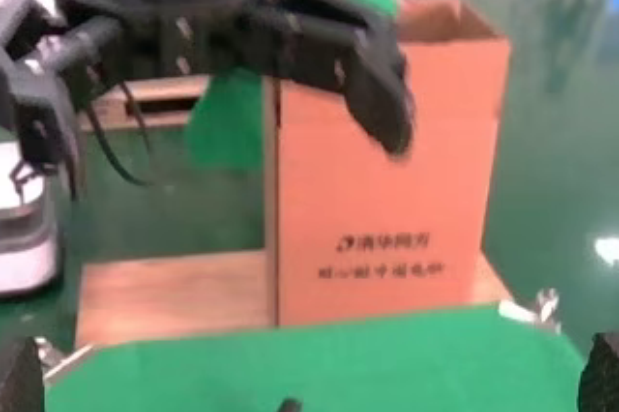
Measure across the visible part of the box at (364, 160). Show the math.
Physical size ≈ 42.1 cm
Opposite edges: (270, 162), (493, 159)
Size in pixels = √((493 − 270)² + (162 − 159)²) = 223 px
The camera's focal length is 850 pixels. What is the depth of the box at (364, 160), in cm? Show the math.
Distance = focal length × physical size ÷ size in pixels = 850 × 42.1 ÷ 223 = 160.5 cm
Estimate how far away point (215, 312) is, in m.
2.252
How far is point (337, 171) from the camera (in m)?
1.575
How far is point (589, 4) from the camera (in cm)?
413.4
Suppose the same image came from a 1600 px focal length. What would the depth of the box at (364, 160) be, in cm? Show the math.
Distance = focal length × physical size ÷ size in pixels = 1600 × 42.1 ÷ 223 = 302.1 cm
